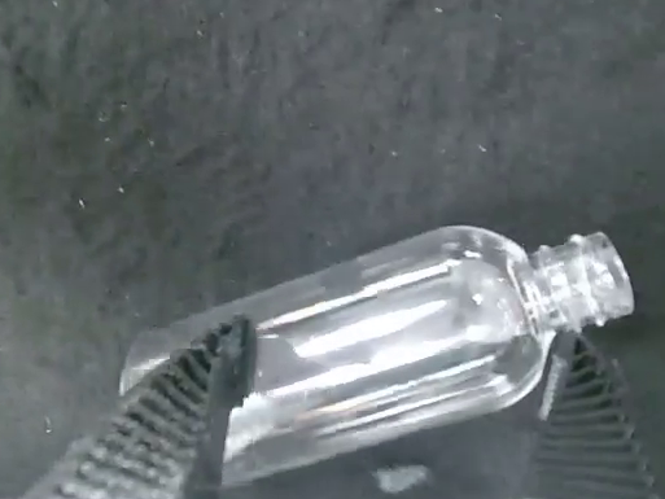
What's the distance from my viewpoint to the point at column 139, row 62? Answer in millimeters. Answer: The point at column 139, row 62 sits about 157 millimeters away.
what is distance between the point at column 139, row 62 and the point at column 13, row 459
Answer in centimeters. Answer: That's roughly 13.6 centimeters.
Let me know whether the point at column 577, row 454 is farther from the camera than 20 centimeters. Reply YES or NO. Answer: NO
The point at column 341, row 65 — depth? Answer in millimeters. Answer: 146 millimeters from the camera.
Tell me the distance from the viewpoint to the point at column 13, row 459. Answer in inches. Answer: It's about 7.5 inches away.
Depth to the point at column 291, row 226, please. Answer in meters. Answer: 0.156 meters, roughly.
